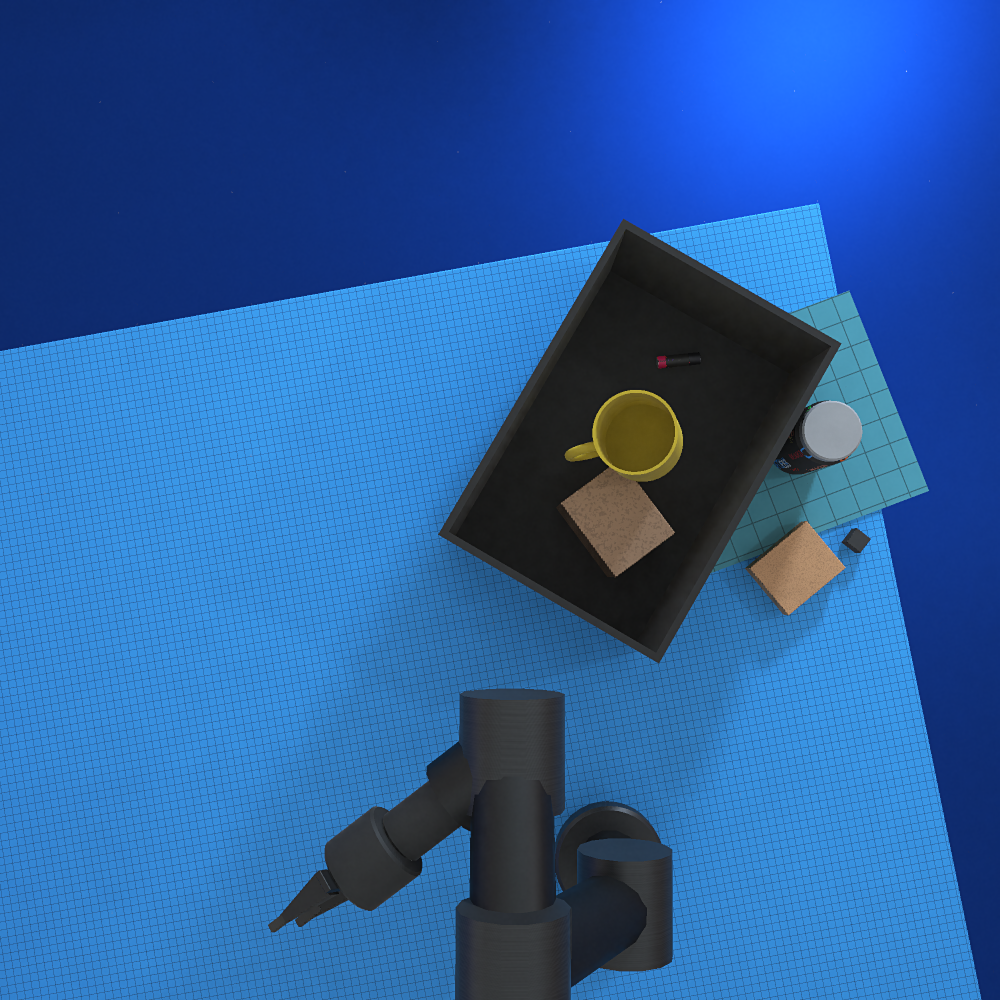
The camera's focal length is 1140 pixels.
the spot at 801,859 depth estimate - 1.3 m
the jar near 820,438 to the block near 856,540 straight line - 0.2 m
the box near 795,568 distance to camera - 1.3 m
the jar near 820,438 depth from viewpoint - 1.2 m
depth at the spot at 450,883 - 1.3 m
